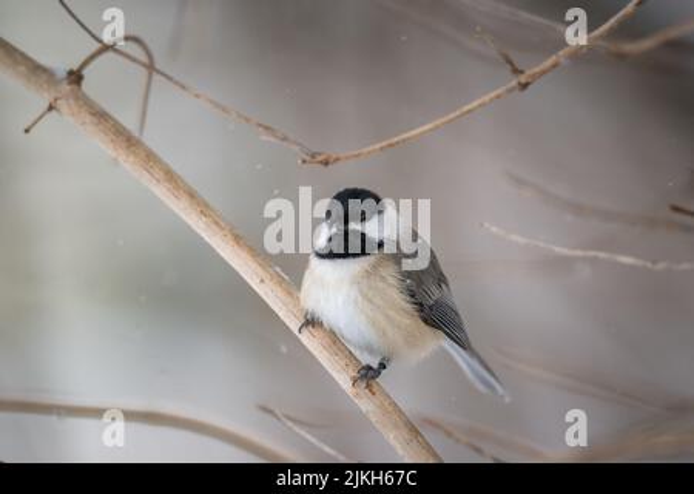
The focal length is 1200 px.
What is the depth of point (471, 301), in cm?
54.9
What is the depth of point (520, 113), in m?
0.555
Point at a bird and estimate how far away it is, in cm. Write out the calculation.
Pixel: (383, 292)
Opposite edges: (323, 219), (505, 400)
Span in the image = √((505 - 323)² + (400 - 219)²) = 257 px
True span ≈ 11.0 cm
Depth = focal length · true span / span in the image = 1200 · 11.0 / 257 = 51.4 cm
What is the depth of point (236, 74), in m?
0.571
